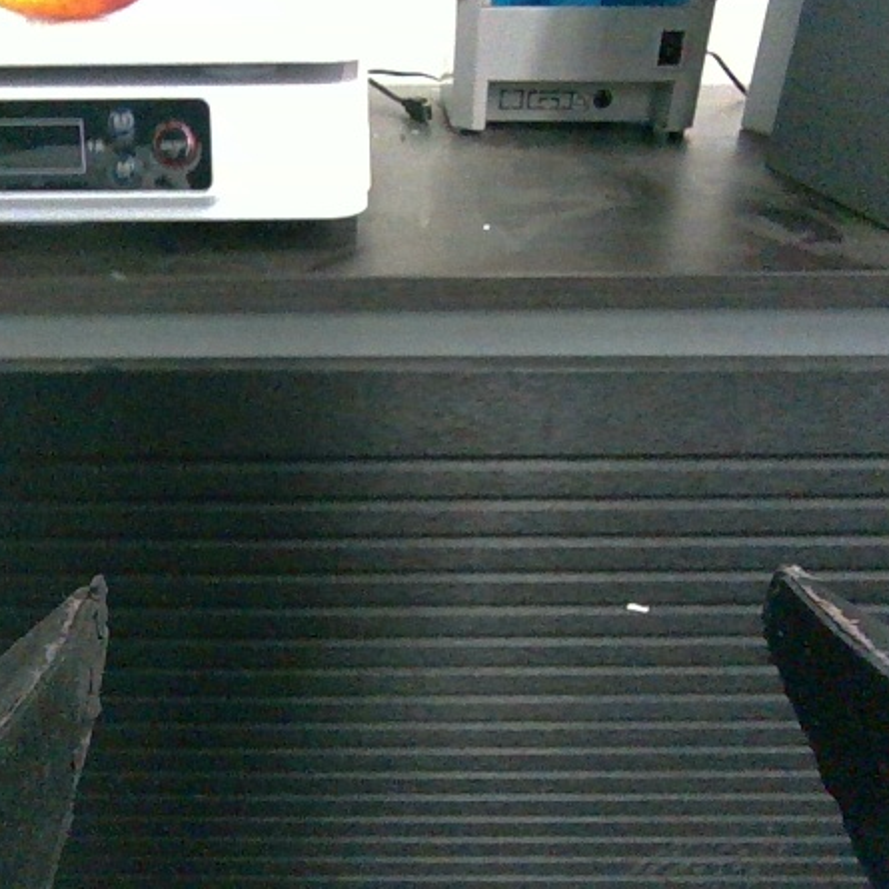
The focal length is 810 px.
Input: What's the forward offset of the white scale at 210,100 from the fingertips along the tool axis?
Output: 25.9 centimeters or so.
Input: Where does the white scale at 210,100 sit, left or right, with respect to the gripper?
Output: Left, as far as I can tell.
